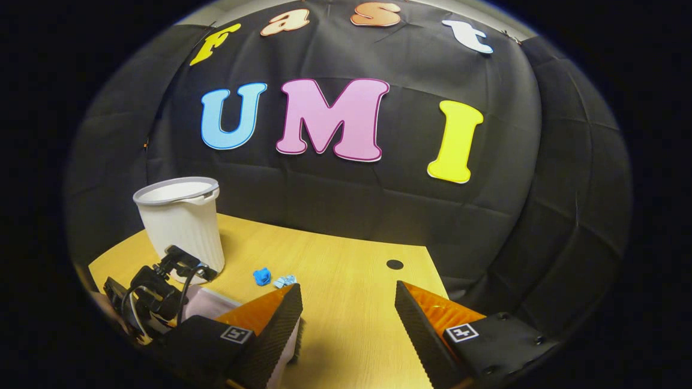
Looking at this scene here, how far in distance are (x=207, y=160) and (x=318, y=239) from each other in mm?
501

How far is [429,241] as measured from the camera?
0.562m

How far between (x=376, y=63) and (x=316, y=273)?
25.90 inches

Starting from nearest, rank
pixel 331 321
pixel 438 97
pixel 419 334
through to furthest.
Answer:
pixel 419 334, pixel 331 321, pixel 438 97

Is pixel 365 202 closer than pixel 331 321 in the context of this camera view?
No

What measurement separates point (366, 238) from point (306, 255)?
0.206 m

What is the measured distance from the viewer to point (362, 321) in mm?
276

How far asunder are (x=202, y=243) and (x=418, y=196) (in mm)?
546

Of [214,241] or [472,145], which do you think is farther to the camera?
[472,145]

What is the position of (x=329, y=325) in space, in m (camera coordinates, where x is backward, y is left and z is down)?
(-0.259, 0.028, 0.256)

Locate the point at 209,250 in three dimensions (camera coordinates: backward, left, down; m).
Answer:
(-0.294, 0.271, 0.122)

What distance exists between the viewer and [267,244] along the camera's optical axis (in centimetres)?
48.4

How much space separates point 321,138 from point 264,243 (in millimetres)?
365

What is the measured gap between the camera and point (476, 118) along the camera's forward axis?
435 millimetres

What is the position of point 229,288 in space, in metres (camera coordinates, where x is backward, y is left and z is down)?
(-0.292, 0.239, 0.211)

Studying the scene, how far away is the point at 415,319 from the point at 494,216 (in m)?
0.632

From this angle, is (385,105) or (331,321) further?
(385,105)

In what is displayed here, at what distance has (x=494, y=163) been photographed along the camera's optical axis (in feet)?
1.530

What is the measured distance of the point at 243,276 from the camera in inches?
13.35

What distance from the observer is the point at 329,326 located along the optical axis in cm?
25.5

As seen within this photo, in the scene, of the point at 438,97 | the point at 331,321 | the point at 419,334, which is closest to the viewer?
the point at 419,334

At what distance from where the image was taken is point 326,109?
465 mm

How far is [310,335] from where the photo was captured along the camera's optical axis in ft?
0.751
